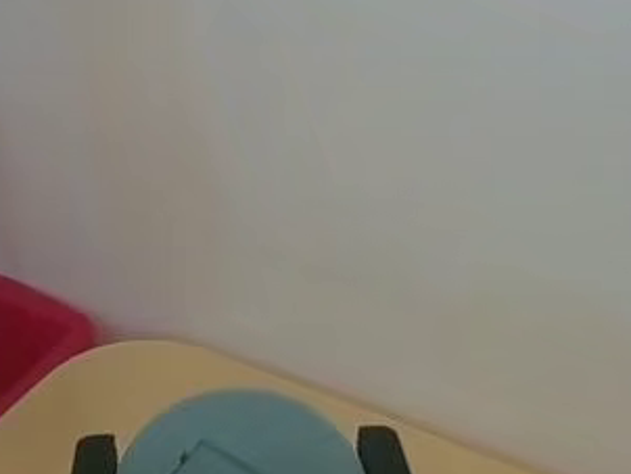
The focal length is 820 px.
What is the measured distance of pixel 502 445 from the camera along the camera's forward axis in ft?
1.122

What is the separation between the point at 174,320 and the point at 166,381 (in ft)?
0.097

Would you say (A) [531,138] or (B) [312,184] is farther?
(B) [312,184]

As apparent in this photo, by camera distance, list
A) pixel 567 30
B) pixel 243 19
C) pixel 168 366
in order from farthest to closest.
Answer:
pixel 168 366 > pixel 243 19 > pixel 567 30

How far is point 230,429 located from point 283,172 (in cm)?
18.0

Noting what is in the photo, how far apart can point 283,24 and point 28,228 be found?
17.1 cm

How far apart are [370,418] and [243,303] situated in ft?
0.242

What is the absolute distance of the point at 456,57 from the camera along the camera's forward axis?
281mm

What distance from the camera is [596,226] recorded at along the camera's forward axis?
28.8 centimetres

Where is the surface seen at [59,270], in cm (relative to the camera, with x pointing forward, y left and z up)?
(39.2, 12.6, -1.6)

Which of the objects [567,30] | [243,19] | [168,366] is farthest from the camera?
[168,366]

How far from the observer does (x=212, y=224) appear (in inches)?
13.73

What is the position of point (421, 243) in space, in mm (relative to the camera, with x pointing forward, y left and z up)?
(317, -39, -3)

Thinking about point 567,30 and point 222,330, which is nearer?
point 567,30

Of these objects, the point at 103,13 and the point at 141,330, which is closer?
the point at 103,13

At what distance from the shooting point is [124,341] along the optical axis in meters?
0.362

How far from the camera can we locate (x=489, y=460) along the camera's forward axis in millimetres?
332

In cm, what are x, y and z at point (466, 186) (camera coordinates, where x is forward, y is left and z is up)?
(30.0, -5.2, 1.7)

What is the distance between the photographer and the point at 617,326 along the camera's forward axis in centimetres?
30.1

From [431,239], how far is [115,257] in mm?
149

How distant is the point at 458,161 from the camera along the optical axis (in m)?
0.297

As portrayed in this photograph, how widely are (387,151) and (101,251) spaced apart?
15.0 centimetres

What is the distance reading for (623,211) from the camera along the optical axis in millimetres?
283
